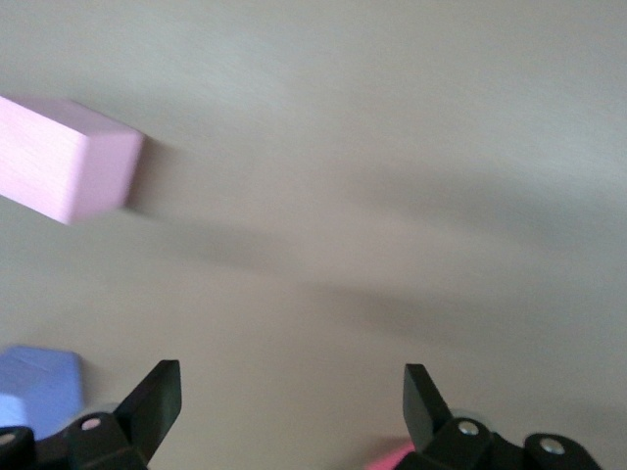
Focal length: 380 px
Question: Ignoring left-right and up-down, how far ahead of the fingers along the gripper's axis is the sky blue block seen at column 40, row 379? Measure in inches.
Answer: 5.2 in

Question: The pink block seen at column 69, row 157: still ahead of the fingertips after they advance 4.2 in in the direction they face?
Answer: no

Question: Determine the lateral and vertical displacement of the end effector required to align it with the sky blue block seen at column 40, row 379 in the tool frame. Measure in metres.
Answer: left by 0.210 m and down by 0.062 m

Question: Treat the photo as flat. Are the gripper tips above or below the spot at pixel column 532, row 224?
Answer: below

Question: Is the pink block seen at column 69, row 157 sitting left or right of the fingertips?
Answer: left

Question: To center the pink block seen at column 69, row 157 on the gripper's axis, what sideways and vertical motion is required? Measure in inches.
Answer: left by 5.3 in and up by 4.1 in

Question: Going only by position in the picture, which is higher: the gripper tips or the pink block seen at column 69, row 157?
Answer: the pink block seen at column 69, row 157

